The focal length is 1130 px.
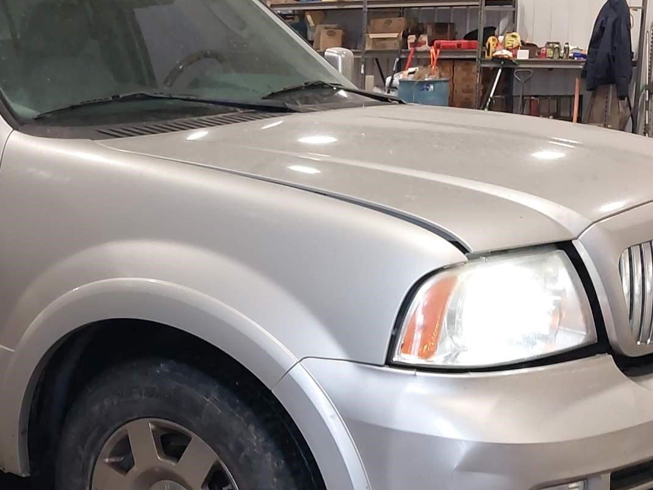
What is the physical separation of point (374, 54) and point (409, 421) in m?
13.3

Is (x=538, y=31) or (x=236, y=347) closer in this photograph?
(x=236, y=347)

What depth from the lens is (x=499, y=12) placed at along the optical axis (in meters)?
15.3

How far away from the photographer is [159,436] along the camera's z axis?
2.48m

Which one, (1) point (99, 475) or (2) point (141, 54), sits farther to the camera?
(2) point (141, 54)

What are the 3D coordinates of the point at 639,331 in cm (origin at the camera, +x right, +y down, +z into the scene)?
(64, 18, 243)

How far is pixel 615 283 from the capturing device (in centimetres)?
235

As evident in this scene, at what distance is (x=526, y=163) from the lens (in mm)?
2691

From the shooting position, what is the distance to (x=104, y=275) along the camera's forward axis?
8.03ft

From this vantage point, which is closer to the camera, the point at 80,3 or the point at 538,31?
the point at 80,3

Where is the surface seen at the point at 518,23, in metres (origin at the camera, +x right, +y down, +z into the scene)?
(2.43, -2.83, 15.26)

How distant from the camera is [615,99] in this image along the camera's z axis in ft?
47.1

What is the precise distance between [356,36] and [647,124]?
3.92 m

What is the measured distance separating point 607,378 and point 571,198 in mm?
402

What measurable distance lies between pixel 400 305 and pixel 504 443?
1.03ft

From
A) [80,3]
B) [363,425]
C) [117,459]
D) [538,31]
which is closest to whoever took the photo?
[363,425]

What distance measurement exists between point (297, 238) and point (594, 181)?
0.75 m

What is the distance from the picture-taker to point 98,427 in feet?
8.31

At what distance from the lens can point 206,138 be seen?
2.74 m

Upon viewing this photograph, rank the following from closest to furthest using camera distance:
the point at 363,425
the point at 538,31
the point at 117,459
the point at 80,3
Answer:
the point at 363,425 < the point at 117,459 < the point at 80,3 < the point at 538,31

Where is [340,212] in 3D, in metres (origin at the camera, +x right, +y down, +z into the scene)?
(0.02, -0.06, 2.25)

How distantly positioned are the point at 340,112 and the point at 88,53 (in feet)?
2.41

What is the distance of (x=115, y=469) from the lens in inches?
100
